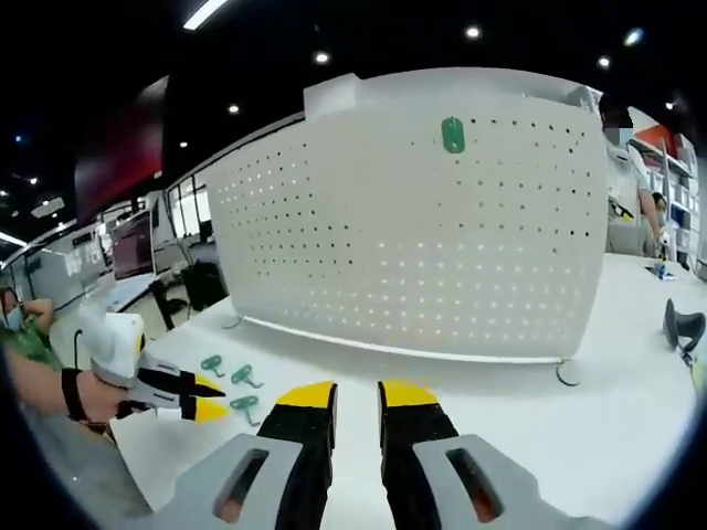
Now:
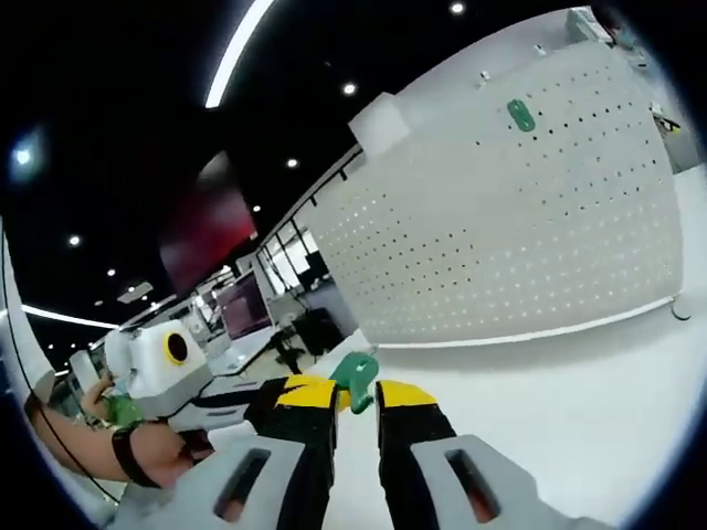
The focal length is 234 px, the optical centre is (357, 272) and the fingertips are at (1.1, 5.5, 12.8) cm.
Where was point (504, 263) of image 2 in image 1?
[395, 272]
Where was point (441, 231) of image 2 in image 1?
[338, 220]
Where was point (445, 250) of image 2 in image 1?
[336, 240]
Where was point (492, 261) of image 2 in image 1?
[382, 266]
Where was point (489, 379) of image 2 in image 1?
[348, 383]
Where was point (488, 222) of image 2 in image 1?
[388, 226]
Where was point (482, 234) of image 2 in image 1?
[380, 236]
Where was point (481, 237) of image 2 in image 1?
[378, 239]
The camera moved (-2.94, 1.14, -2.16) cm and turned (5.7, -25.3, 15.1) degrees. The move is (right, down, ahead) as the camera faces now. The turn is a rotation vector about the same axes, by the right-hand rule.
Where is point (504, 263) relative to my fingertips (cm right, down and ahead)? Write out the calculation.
Same point in image 1: (395, 272)
Lens distortion: too large to triangulate
Depth ≈ 28.9 cm
Right of the camera ≈ 21.2 cm
Down from the camera ≈ -1.4 cm
From the fingertips = (right, down, depth) - fingertips = (21.2, -1.4, 28.9) - (1.1, 5.5, 12.8) = (20.1, -6.9, 16.1) cm
Between the fingers? no
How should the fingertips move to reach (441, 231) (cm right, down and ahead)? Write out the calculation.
Same point in image 1: (338, 220)
Lens distortion: too large to triangulate
Depth ≈ 33.9 cm
Right of the camera ≈ 12.9 cm
Down from the camera ≈ -6.4 cm
From the fingertips = (right, down, depth) - fingertips = (12.9, -6.4, 33.9) - (1.1, 5.5, 12.8) = (11.8, -11.9, 21.1) cm
Between the fingers? no
